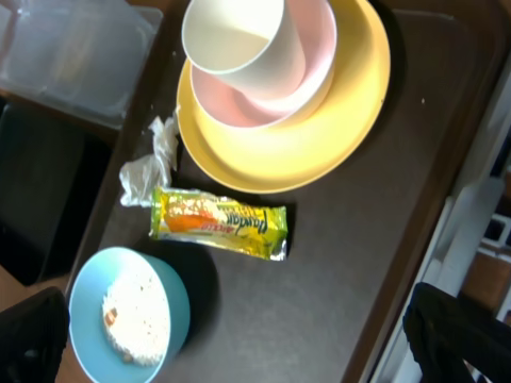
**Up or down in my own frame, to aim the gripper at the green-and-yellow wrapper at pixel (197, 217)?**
It's down in the gripper's frame.

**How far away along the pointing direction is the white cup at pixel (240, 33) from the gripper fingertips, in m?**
0.181 m.

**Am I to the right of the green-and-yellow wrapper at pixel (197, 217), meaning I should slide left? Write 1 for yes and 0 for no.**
1

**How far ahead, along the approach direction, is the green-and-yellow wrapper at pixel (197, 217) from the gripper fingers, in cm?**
About 20.2 cm, forward only.

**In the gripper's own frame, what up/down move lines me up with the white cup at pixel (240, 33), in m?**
You'd move 0.071 m up.

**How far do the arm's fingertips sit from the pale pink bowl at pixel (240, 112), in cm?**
I estimate 22.1 cm.

